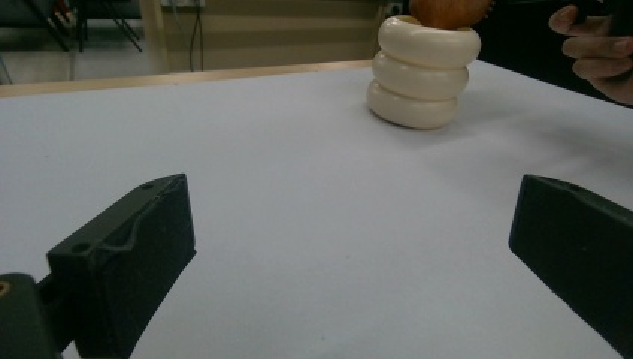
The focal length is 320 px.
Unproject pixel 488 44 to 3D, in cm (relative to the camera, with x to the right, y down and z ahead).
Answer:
(39.1, -30.2, 72.1)

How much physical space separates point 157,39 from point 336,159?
1518 mm

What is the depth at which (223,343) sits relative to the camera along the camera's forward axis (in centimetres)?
14.1

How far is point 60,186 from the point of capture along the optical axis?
0.215 meters

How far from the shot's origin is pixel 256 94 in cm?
37.9

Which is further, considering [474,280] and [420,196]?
[420,196]

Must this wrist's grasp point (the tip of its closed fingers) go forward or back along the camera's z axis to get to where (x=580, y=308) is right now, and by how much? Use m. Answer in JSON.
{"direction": "back", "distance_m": 0.040}

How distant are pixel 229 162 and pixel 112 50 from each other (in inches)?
124.52

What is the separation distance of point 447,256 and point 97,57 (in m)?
3.142

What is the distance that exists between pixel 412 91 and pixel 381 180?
0.117m

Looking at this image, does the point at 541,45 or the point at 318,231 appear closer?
the point at 318,231

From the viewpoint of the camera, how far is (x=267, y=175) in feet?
0.811

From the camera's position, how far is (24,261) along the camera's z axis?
0.542 ft

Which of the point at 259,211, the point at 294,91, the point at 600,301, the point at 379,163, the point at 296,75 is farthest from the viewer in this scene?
the point at 296,75

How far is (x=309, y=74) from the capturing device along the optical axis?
460 millimetres

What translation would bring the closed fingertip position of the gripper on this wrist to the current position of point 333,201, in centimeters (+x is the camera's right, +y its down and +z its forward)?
(0.3, 0.9, 11.7)

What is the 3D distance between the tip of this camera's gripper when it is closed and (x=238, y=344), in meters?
0.084

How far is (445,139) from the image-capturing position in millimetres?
331

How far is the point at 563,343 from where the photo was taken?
156mm

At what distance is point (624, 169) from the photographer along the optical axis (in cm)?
31.4

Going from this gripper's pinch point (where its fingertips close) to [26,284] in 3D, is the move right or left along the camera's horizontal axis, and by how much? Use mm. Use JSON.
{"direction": "left", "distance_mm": 58}

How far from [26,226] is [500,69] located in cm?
70.6

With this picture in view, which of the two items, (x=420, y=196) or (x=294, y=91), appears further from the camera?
(x=294, y=91)

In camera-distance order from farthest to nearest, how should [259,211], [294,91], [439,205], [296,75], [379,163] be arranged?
[296,75] → [294,91] → [379,163] → [439,205] → [259,211]

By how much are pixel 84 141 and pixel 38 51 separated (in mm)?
3185

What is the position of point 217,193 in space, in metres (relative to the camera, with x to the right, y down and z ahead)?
(-0.068, 0.010, 0.224)

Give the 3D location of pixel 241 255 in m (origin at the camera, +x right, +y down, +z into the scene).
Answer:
(-0.042, 0.043, 0.182)
